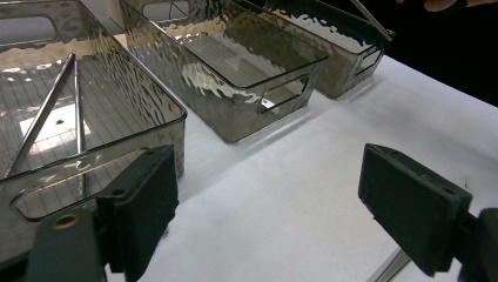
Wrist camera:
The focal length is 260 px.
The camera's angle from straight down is 46 degrees.
